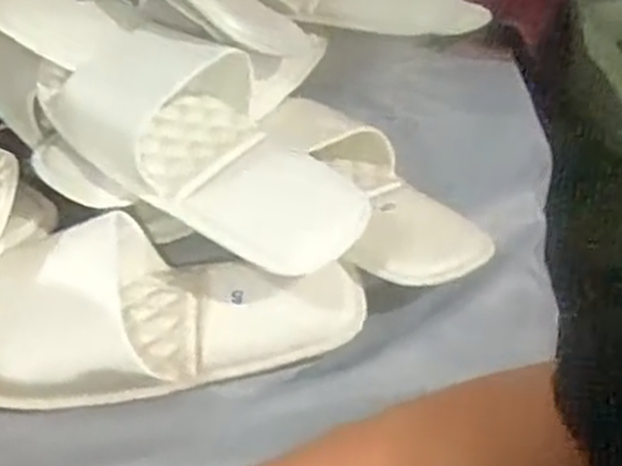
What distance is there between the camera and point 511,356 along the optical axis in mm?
458

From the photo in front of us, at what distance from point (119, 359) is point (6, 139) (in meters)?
0.203

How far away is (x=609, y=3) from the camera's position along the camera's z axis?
0.741 metres

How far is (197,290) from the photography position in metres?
0.479

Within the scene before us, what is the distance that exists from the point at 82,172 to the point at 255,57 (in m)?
0.123

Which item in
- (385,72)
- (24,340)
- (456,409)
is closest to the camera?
(456,409)

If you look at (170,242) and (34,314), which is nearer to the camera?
(34,314)

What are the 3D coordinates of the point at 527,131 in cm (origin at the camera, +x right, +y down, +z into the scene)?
(15.7, -7.4, 61.9)

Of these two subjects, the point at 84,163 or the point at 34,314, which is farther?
the point at 84,163

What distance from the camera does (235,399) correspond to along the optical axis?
434 mm

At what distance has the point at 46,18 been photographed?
1.711 ft

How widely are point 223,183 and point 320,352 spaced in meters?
0.109

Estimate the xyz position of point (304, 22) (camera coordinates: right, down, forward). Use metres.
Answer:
(-0.005, -0.148, 0.596)

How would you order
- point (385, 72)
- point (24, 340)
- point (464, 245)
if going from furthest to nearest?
point (385, 72), point (464, 245), point (24, 340)

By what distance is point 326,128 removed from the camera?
546 mm

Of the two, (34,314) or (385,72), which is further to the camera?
(385,72)

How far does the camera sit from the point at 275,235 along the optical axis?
0.454m

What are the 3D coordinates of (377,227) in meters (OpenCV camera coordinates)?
(0.039, -0.003, 0.495)

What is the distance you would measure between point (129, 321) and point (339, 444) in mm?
170

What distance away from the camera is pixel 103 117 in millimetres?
499

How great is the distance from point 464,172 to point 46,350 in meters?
0.307

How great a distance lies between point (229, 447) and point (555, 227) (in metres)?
0.361

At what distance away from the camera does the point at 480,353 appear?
1.493ft
